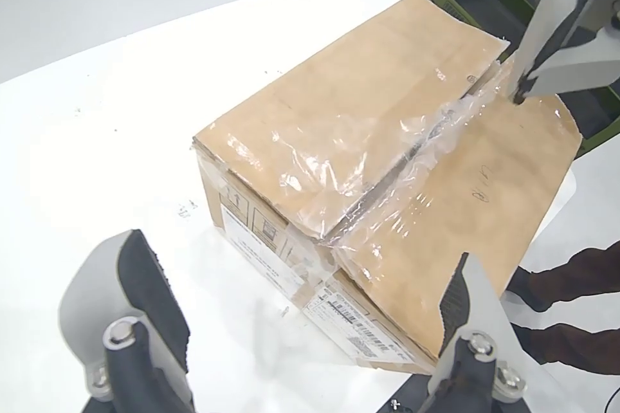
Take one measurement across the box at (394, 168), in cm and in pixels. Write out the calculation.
True span ≈ 23.8 cm
Edges: (291, 70), (508, 276)
Span in pixels = √((508 - 291)² + (276 - 70)²) = 299 px
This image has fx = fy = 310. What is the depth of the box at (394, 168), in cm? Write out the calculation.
Depth = focal length × true span / span in pixels = 310 × 23.8 / 299 = 24.7 cm
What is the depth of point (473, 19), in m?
0.879
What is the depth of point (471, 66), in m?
0.290
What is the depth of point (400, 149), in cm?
24.2
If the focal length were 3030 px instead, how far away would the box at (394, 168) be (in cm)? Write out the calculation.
Depth = focal length × true span / span in pixels = 3030 × 23.8 / 299 = 241.2 cm
